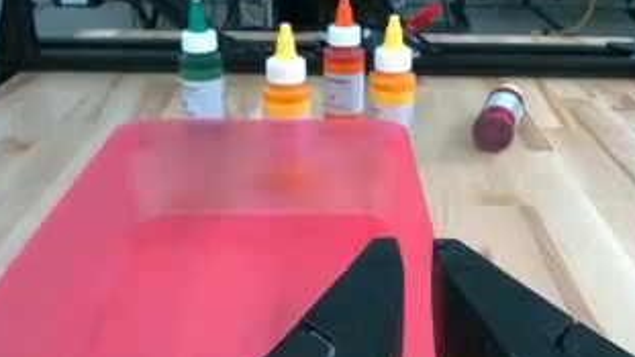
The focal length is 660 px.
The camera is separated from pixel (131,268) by 406 mm.
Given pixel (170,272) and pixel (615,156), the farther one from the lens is pixel (615,156).
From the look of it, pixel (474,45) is 783 mm from the camera.
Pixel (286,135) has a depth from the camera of 431 mm.
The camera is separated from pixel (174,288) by 386 mm.
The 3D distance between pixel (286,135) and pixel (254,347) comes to 146 mm.
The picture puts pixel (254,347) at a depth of 340 mm.
